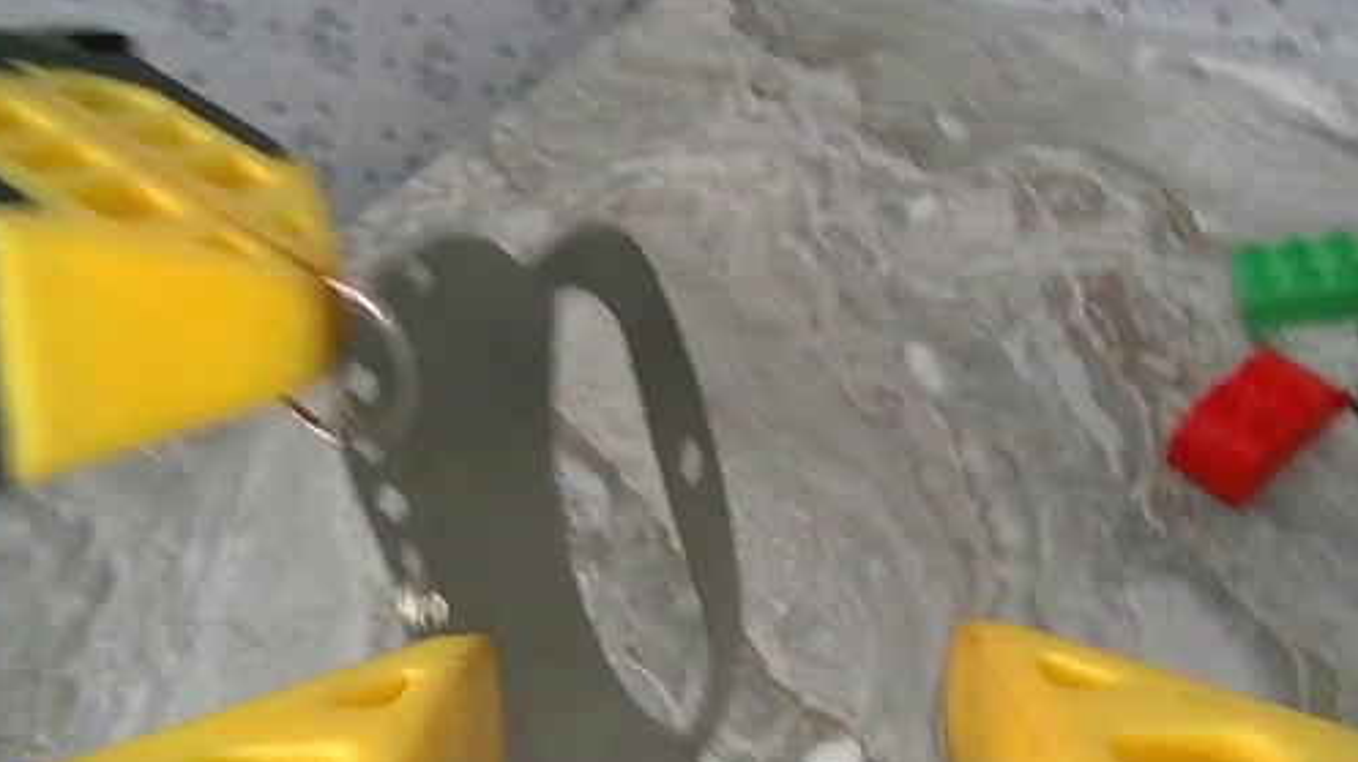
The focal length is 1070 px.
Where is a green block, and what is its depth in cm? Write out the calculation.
Position in the image: (1304, 277)
Edge pixels: (1298, 238), (1312, 319)
Size in the image = sqrt((1312 - 1298)^2 + (319 - 238)^2) = 82 px
True size ≈ 3.3 cm
Depth = focal length * true size / size in the image = 1070 * 3.3 / 82 = 43.1 cm
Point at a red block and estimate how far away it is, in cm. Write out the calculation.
Position in the image: (1233, 441)
Edge pixels: (1193, 479), (1306, 372)
Size in the image = sqrt((1306 - 1193)^2 + (479 - 372)^2) = 156 px
True size ≈ 5.7 cm
Depth = focal length * true size / size in the image = 1070 * 5.7 / 156 = 39.1 cm
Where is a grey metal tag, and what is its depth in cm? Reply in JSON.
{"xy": [463, 495], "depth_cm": 15.7}
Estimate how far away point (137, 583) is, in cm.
53.8
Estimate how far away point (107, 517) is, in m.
0.587
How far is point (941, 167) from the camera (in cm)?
57.5
